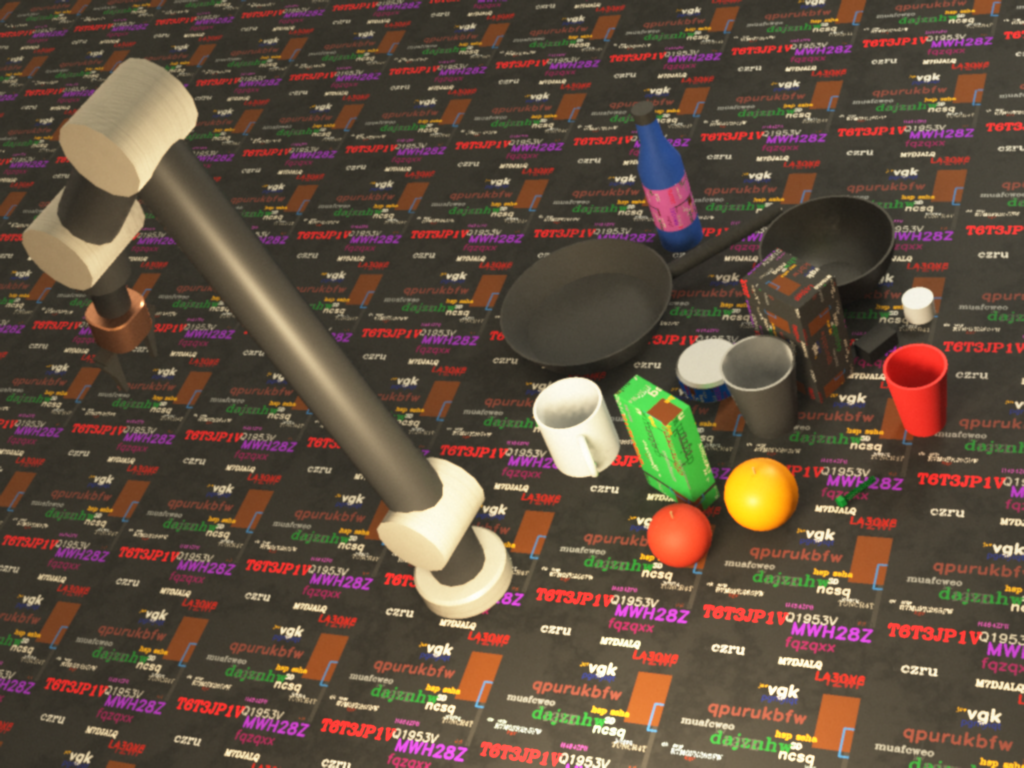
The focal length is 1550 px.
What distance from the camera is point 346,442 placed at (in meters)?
1.675

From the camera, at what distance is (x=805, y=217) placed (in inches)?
80.71

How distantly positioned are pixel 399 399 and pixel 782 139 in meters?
0.676

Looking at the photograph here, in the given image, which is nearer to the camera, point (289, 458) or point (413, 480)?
point (413, 480)

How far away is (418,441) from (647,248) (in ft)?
1.338

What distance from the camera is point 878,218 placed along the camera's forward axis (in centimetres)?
200.2

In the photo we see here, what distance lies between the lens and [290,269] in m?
2.405

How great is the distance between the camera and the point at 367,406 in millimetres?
1660

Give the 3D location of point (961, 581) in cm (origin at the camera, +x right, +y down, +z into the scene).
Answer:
(48.3, 21.2, 166.8)

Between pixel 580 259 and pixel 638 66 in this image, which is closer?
pixel 580 259

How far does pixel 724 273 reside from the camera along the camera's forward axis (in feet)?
6.901

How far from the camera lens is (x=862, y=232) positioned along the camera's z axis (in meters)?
2.033

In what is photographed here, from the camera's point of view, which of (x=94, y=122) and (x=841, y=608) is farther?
(x=841, y=608)

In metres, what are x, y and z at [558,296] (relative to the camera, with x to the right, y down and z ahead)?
(0.065, -0.122, 2.168)

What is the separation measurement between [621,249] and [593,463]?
1.319 ft

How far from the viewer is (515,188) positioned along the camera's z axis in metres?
2.371

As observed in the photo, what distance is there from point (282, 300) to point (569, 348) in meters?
0.609
